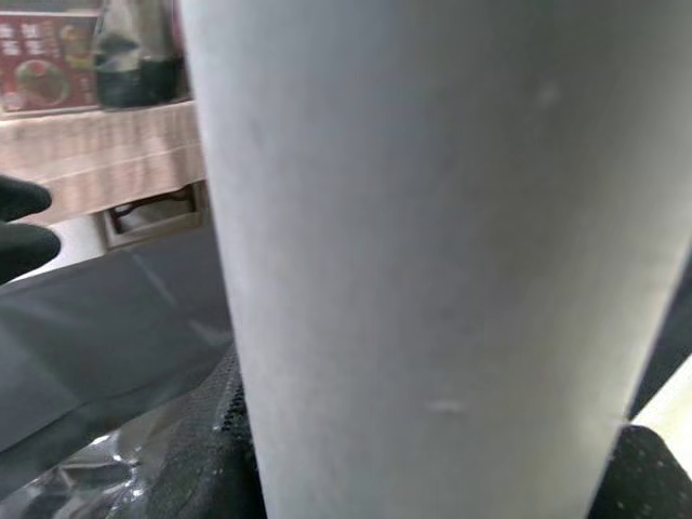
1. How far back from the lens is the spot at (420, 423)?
5.2cm
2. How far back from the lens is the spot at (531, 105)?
4.0cm
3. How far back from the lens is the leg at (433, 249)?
4.5cm
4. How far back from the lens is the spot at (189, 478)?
6.0cm
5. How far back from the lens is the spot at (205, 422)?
6.6cm
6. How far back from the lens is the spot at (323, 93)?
4.2cm
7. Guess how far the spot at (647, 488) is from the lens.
6.4cm
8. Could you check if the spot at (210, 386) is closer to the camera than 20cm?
Yes
